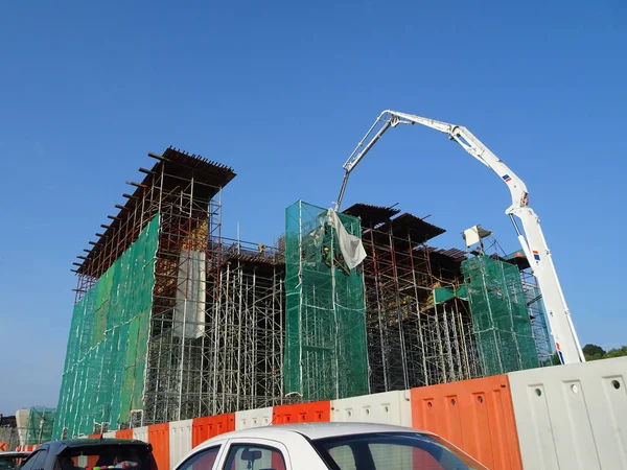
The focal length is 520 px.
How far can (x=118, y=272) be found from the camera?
2834cm

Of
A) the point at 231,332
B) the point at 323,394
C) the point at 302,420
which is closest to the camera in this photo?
the point at 302,420

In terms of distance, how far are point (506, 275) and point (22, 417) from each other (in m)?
34.6

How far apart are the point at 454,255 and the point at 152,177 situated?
57.7ft

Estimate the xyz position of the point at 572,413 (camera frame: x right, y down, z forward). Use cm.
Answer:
(210, 145, 426)

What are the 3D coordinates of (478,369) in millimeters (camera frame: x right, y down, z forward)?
(9359, 7636, 29844)

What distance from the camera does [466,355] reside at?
1117 inches

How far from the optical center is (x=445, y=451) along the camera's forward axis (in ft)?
10.0

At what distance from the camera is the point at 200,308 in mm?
23703

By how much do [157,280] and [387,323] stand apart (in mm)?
12047

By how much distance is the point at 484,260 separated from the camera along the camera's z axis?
26703mm

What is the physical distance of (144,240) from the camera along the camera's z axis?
982 inches

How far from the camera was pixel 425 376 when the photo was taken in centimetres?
2589

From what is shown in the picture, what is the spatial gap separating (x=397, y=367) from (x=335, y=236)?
9.43 metres

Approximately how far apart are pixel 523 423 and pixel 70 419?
3013 cm

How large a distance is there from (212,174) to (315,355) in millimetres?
11424

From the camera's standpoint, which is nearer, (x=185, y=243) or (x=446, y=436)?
(x=446, y=436)

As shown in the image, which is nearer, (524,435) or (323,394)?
(524,435)

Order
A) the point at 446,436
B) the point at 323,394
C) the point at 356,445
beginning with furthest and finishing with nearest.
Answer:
the point at 323,394 → the point at 446,436 → the point at 356,445

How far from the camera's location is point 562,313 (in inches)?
451

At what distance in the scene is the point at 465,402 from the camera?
5.26 m

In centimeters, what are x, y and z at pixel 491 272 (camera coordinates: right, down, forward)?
(907, 189, 2672)

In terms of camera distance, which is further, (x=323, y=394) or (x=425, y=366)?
(x=425, y=366)
